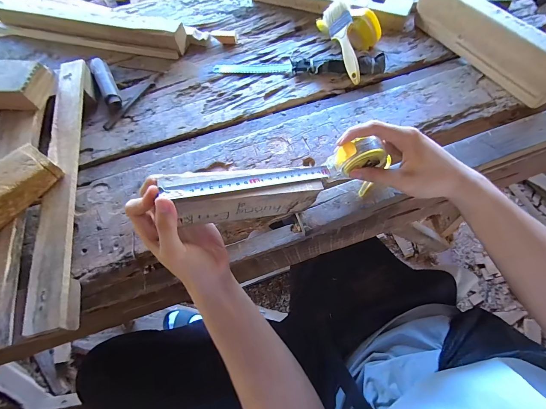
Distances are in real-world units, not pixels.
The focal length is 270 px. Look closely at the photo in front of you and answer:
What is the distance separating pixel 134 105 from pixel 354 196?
43.8cm

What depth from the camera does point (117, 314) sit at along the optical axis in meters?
0.460

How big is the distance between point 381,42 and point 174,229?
0.537 metres

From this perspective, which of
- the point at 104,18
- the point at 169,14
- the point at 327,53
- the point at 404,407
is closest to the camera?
the point at 404,407

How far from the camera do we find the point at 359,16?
494 mm

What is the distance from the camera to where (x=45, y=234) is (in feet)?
1.222

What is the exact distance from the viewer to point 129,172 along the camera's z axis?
46.4cm

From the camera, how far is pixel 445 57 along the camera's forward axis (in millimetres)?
514

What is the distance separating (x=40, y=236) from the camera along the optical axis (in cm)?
37.2

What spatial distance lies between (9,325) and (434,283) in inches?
23.93

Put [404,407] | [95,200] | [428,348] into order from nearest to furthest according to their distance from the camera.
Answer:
[404,407] < [428,348] < [95,200]

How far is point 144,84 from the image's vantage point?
0.551 m

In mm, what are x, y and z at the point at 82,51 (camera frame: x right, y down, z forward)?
(-416, -335, 630)

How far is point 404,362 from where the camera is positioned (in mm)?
366

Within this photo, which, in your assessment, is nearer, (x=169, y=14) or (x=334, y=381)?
(x=334, y=381)

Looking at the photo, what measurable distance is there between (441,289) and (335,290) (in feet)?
0.594

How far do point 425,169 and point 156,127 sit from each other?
1.433 feet

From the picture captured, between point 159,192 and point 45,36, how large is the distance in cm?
63.5

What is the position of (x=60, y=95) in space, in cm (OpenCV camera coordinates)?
(-36.0, -18.4, 48.7)

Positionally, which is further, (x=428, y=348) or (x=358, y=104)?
(x=358, y=104)

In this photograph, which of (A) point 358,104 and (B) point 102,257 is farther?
(A) point 358,104

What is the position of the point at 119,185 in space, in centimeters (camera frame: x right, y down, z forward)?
(-24.5, -3.0, 45.2)

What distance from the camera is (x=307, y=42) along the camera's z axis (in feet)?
1.879
